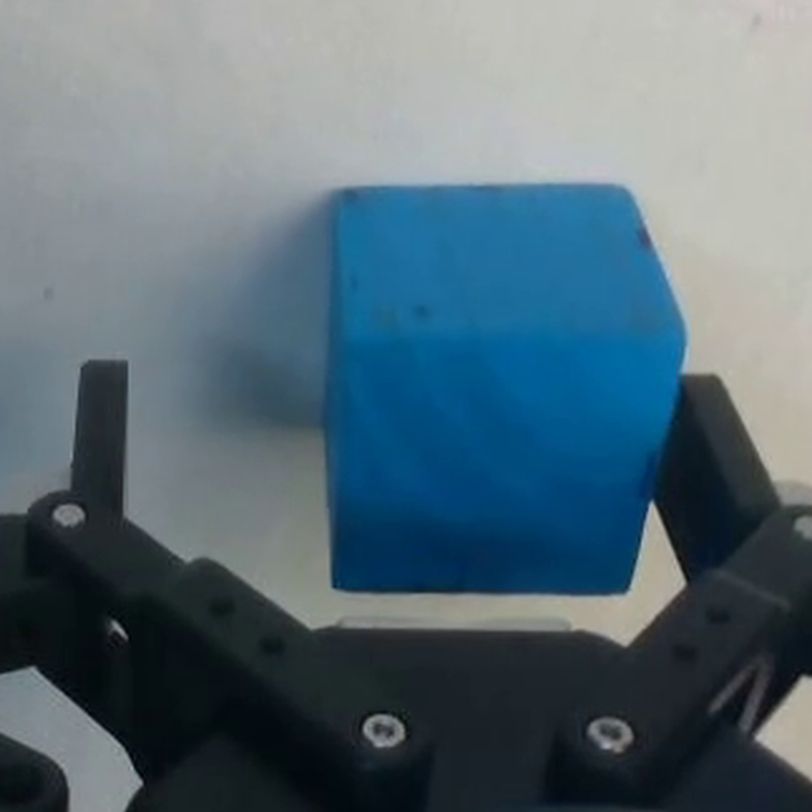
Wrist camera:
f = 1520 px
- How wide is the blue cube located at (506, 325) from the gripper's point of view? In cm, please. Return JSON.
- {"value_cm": 5.1}
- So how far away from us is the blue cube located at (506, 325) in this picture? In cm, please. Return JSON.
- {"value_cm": 22.4}
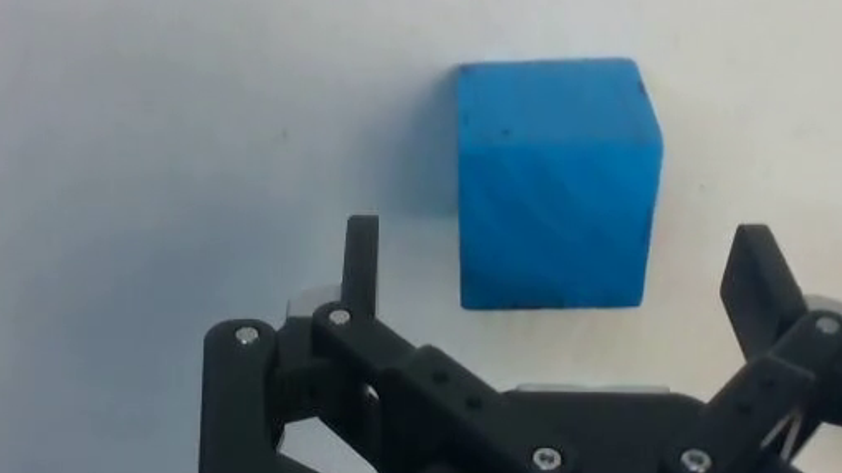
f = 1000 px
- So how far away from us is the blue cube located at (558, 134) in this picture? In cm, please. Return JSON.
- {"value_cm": 24.6}
